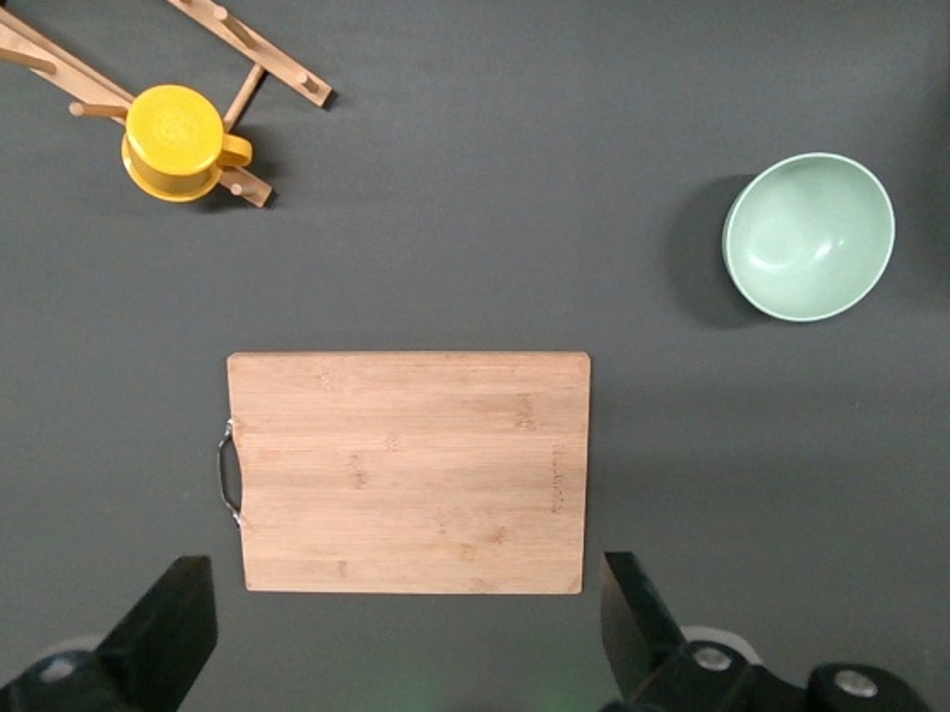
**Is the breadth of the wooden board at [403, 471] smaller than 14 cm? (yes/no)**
No

